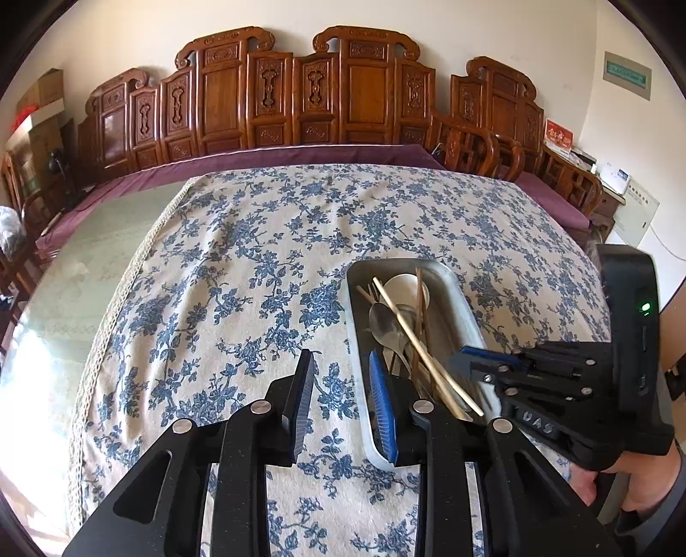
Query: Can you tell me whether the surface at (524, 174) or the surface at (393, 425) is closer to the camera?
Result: The surface at (393, 425)
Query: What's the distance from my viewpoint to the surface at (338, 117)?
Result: ~105.2 centimeters
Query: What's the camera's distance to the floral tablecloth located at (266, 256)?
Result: ~36.5 centimeters
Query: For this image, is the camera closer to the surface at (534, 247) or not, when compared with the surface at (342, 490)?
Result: No
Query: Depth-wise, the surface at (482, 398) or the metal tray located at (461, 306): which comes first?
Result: The surface at (482, 398)
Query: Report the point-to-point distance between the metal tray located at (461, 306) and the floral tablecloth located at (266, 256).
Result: ~26.6 centimeters
